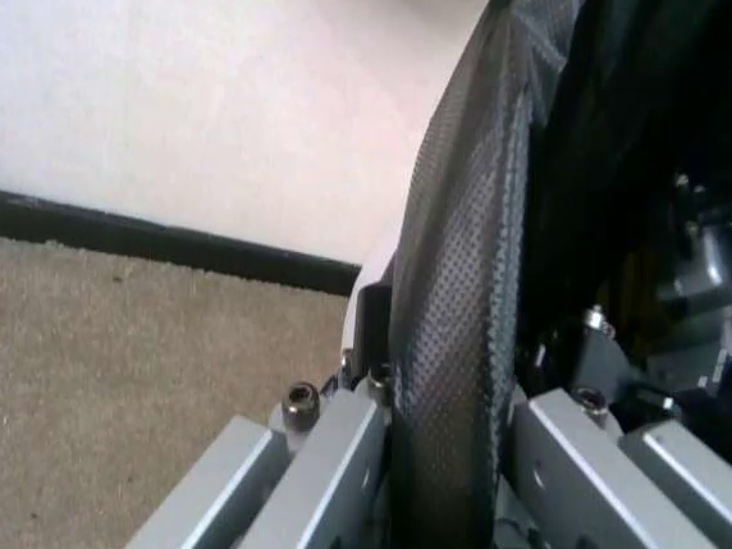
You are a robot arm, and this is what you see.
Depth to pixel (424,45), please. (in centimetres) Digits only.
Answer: 44.8
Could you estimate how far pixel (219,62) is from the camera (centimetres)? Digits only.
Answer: 42.3
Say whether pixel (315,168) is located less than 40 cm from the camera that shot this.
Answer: no
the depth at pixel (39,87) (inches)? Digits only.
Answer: 16.0
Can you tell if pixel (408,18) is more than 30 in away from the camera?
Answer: no
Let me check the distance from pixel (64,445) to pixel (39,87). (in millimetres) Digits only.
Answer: 264
